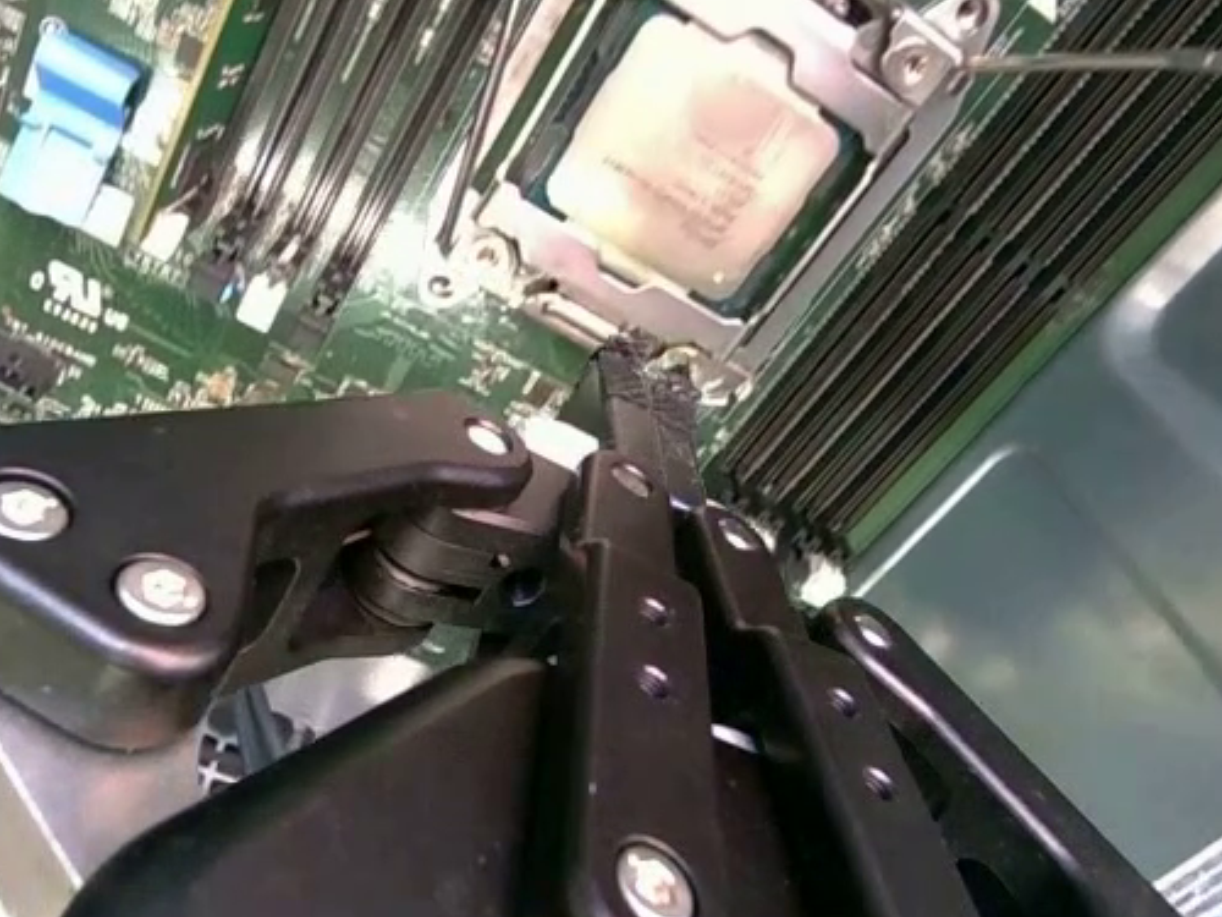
Camera-to-blue connector range?
Answer: 7.0 inches
The blue connector — how long is it?
Answer: 1.3 inches
quick check: the cpu cover or the thin locking lever closer to cam?
Answer: The thin locking lever
I need the actual distance from the thin locking lever at (1137, 62) to the cpu cover at (819, 13), not the on-screen one.
Answer: 2.0 inches
